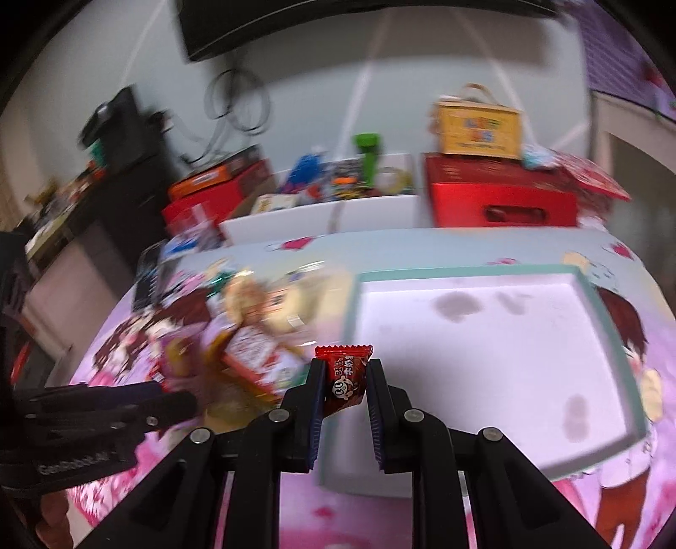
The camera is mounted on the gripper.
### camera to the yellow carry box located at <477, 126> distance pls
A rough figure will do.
Approx. 44 centimeters

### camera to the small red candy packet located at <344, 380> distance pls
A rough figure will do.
Approx. 12 centimeters

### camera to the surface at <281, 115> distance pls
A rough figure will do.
Approx. 60 centimeters

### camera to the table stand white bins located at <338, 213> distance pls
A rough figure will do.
Approx. 45 centimeters

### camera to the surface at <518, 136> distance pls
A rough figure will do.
Approx. 42 centimeters

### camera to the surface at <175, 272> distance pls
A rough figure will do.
Approx. 49 centimeters

